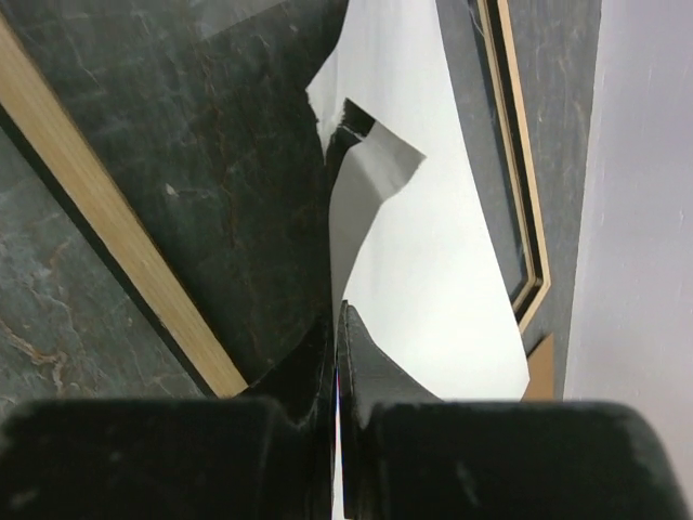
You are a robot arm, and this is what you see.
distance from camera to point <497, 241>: 16.8 inches
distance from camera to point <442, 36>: 12.9 inches
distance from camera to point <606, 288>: 24.0 inches
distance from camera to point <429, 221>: 12.2 inches
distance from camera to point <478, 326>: 14.6 inches
